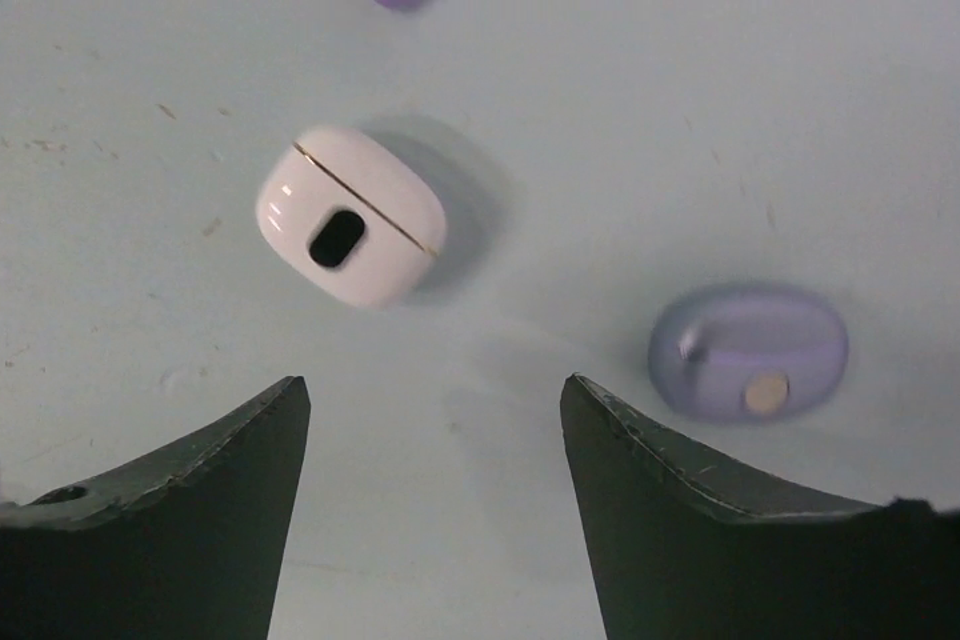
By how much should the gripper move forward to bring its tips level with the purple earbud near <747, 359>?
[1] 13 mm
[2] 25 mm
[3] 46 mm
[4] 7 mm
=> [2] 25 mm
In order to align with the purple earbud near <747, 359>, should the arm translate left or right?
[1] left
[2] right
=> [2] right
